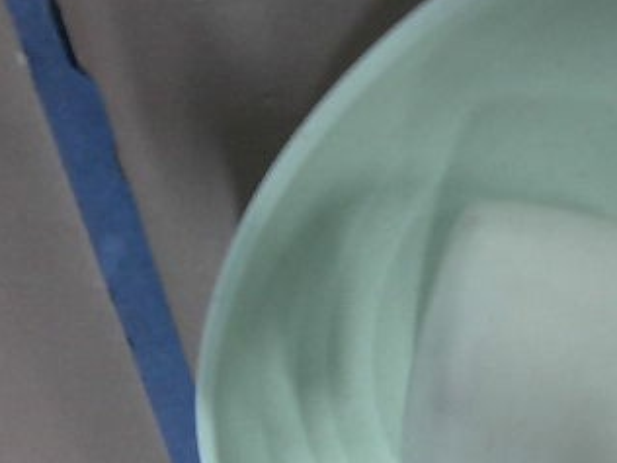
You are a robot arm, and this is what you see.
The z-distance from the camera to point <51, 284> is 17.1 centimetres.
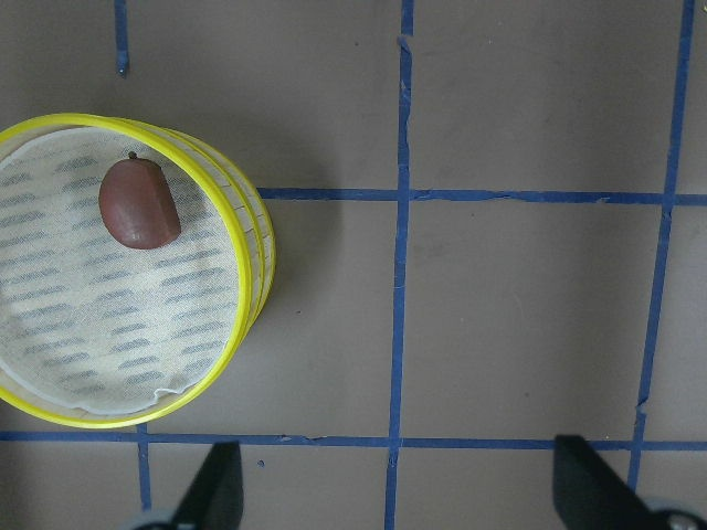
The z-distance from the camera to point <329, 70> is 43.9 centimetres.
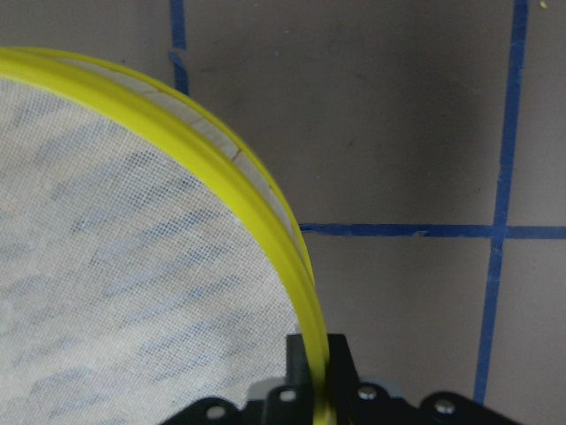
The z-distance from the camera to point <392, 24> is 28.4 centimetres.
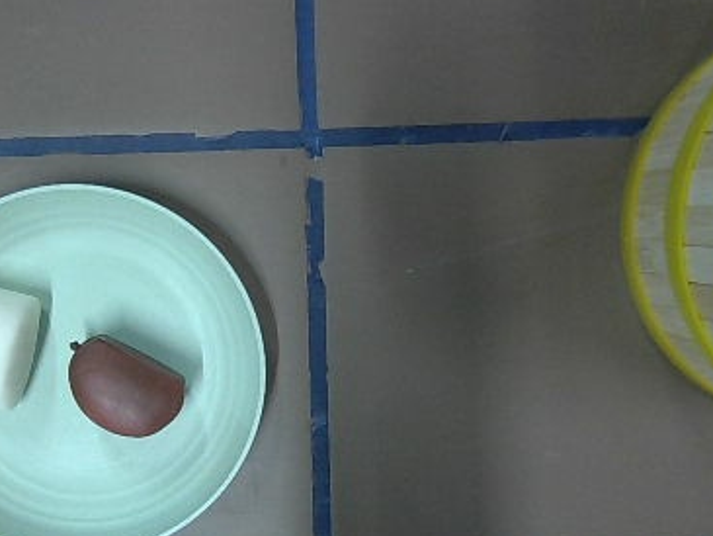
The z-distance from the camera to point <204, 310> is 49.4 centimetres.
